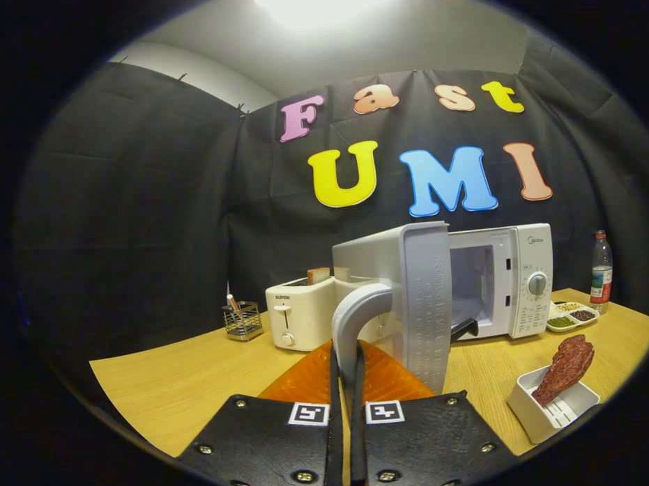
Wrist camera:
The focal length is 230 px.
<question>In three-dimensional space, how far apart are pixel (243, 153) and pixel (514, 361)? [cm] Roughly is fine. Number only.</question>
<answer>137</answer>
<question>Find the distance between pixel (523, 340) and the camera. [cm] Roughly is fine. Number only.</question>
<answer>24</answer>
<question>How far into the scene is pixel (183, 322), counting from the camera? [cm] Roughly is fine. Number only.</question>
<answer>75</answer>
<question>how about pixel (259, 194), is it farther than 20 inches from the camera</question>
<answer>Yep.</answer>
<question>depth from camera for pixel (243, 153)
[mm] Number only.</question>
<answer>1093</answer>
